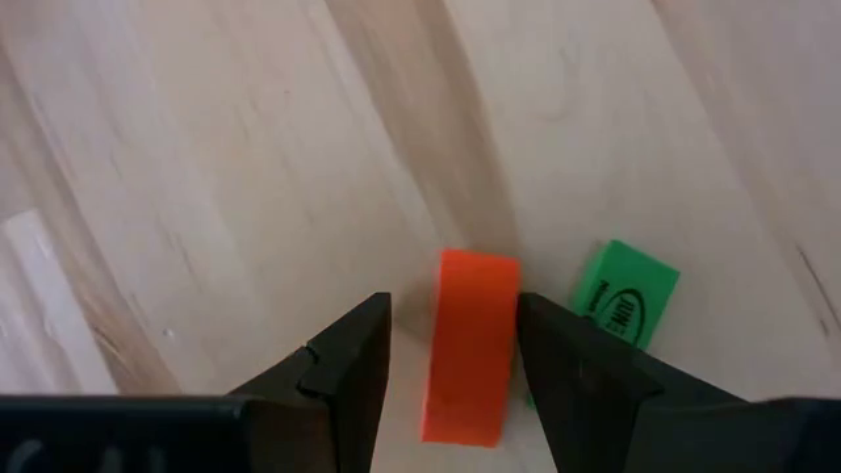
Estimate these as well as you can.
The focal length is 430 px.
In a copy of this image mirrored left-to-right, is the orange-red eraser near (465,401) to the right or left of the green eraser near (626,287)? right
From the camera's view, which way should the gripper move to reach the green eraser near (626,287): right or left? right
